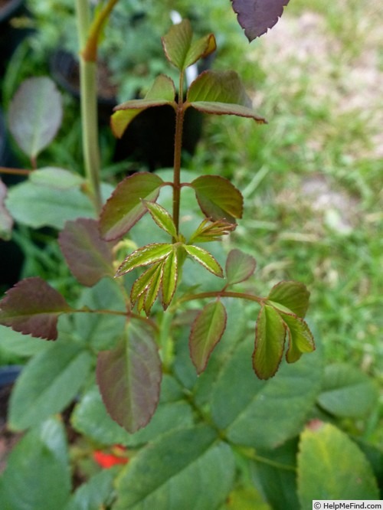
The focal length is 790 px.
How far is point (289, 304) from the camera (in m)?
0.27
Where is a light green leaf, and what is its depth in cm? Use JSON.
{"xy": [48, 384], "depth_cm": 38.3}
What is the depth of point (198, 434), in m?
0.33
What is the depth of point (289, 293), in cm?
27.2
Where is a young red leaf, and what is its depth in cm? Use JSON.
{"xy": [131, 377], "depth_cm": 29.5}
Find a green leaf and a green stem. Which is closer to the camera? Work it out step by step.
Green leaf: at (116, 433), depth ≈ 34.0 cm
Green stem: at (178, 153), depth ≈ 26.2 cm
Compare the depths: 26.2 < 34.0
Closer: green stem
